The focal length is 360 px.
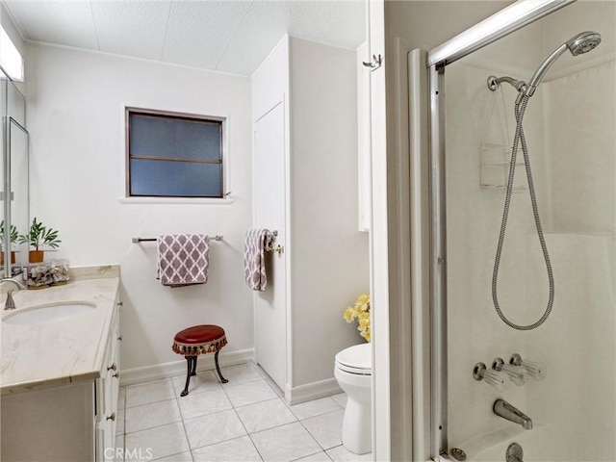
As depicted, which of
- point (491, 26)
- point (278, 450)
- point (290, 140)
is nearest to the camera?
point (491, 26)

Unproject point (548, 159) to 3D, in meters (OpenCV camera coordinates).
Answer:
(1.12, -0.33, 1.68)

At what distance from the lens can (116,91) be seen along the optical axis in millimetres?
2611

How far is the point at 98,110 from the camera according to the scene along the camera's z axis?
2559mm

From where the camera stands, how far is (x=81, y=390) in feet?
3.29

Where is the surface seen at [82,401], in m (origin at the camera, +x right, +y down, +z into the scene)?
(-0.63, 0.48, 1.00)

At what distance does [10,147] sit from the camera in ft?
6.34

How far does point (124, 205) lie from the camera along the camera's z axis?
2635 millimetres

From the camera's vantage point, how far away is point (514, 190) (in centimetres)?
155

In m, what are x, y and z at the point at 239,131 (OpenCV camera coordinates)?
(-0.57, -0.82, 2.97)

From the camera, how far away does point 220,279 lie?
2.93 meters

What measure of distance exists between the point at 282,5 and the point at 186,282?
1.92 m

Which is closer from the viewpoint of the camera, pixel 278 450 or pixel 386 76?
pixel 386 76

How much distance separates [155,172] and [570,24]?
2.68m

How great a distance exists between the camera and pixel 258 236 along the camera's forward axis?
2.60 metres

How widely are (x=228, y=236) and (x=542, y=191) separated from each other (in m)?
2.15

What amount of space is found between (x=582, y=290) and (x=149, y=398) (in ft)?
8.44

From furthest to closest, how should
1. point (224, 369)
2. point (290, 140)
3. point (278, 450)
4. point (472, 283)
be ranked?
point (224, 369) > point (290, 140) > point (278, 450) > point (472, 283)

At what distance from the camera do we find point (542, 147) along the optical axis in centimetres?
167

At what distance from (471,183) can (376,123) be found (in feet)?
1.48

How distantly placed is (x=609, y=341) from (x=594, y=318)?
0.10 meters

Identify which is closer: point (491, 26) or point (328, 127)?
point (491, 26)
